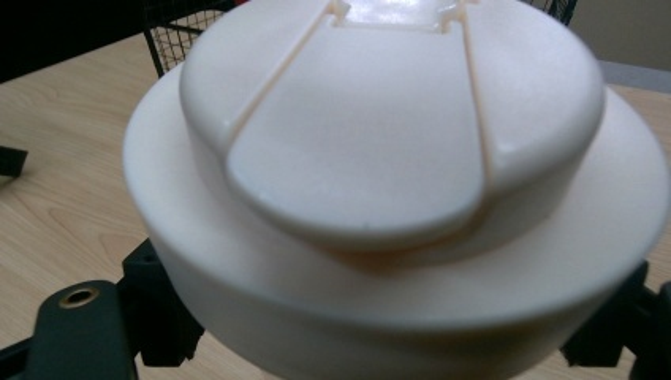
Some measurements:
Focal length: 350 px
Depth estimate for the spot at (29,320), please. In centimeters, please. The spot at (29,320) sits about 20.2 cm away.
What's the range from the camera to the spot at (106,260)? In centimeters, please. Roughly 23.4 cm.
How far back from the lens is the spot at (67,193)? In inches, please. About 11.1 in.
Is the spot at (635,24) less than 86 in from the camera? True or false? True
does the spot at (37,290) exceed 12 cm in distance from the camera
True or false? True
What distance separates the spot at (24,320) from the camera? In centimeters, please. The spot at (24,320) sits about 20.2 cm away.
